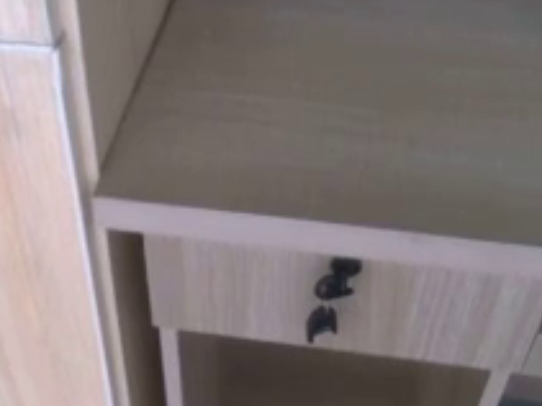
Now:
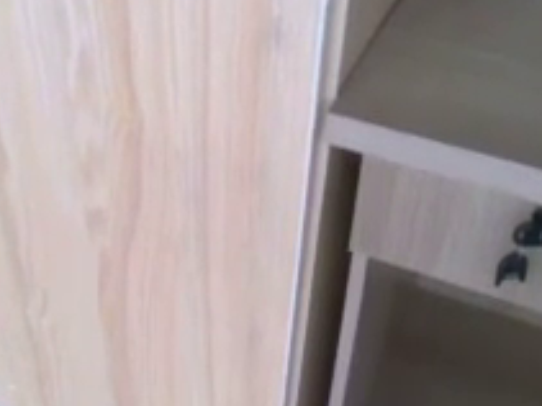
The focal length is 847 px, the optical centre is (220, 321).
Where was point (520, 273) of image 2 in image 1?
[331, 325]
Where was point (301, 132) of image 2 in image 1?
[69, 219]
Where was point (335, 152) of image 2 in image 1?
[113, 235]
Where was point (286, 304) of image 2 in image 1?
[101, 390]
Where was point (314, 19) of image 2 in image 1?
[51, 104]
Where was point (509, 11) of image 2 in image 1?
[268, 44]
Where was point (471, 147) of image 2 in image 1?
[251, 209]
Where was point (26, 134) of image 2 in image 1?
out of view
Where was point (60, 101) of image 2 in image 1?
out of view
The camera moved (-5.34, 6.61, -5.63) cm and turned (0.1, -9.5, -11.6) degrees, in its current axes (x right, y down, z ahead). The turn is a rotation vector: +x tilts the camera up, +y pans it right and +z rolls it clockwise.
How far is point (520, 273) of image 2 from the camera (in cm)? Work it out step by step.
In image 1: (331, 325)
Lens distortion: small
Corrected for the turn = (331, 325) rotated by (-0.1, 9.5, 11.6) degrees = (474, 364)
Disparity in y = 364 − 273 = 91 px
Pixels from centre = 364 − 321 = 43 px
Depth = (focal length × move down − pixels from centre × move ahead) / disparity = (847 × 6.61 − 43 × (-5.63)) / 91 = (5598.67 − (-242.09)) / 91 = 5840.76 / 91 = 64.2 cm
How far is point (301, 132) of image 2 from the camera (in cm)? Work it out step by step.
In image 1: (69, 219)
Lens distortion: small
Corrected for the turn = (69, 219) rotated by (-0.1, 9.5, 11.6) degrees = (233, 208)
Disparity in y = 208 − 132 = 76 px
Pixels from centre = 208 − 321 = -113 px
Depth = (focal length × move down − pixels from centre × move ahead) / disparity = (847 × 6.61 − (-113) × (-5.63)) / 76 = (5598.67 − 636.19) / 76 = 4962.48 / 76 = 65.3 cm
